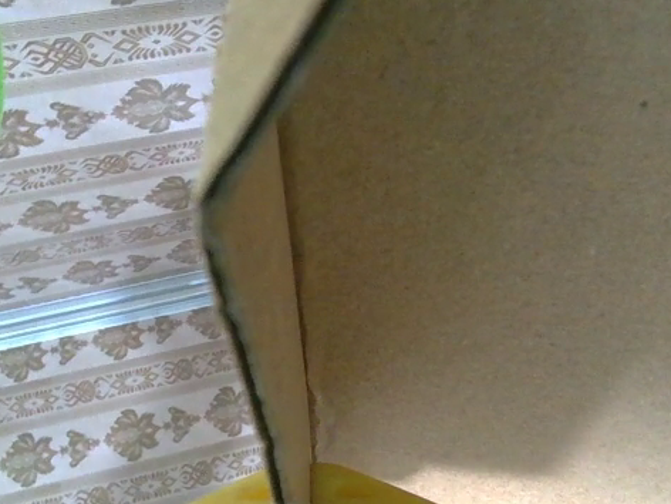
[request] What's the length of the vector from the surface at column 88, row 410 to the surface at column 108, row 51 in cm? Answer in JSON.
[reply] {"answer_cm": 49.8}
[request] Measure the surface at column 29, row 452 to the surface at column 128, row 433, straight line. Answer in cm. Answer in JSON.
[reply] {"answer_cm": 12.9}
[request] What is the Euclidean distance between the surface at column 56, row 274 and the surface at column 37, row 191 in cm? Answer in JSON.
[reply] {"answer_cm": 18.3}
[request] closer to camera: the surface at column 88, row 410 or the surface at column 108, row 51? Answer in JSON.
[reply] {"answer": "surface at column 108, row 51"}
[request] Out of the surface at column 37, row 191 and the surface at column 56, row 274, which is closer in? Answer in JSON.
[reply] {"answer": "surface at column 37, row 191"}
